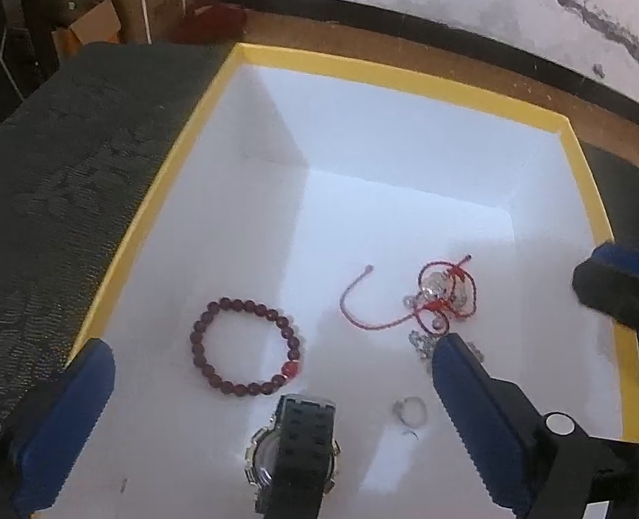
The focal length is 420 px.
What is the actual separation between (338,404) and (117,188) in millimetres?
230

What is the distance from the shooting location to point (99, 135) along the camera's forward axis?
0.327 meters

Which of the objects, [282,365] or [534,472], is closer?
[534,472]

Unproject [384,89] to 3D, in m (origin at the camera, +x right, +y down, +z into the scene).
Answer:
(0.045, -0.111, 0.257)

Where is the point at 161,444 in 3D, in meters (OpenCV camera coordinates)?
(-0.084, 0.104, 0.201)

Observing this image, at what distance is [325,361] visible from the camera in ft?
0.808

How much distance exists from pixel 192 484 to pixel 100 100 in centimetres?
36.0

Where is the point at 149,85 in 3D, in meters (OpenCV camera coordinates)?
(-0.174, -0.180, 0.378)

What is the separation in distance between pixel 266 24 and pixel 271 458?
1.530m

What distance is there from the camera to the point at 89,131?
327 millimetres

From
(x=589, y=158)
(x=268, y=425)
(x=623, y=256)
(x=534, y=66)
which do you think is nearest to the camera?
(x=623, y=256)

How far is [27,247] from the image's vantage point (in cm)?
25.5

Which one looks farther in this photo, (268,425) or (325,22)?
(325,22)

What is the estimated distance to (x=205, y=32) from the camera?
3.905ft

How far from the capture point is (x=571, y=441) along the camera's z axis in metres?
0.067

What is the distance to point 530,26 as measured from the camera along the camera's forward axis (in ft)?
4.070

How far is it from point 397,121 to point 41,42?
810mm

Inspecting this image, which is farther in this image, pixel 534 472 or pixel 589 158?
pixel 589 158

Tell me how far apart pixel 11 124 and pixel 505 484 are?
466 mm

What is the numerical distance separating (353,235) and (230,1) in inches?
59.59

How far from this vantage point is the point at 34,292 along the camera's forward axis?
0.237m

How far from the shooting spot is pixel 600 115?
4.474ft

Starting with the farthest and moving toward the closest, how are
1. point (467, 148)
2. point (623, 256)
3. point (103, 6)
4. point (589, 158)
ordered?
point (103, 6) → point (589, 158) → point (467, 148) → point (623, 256)
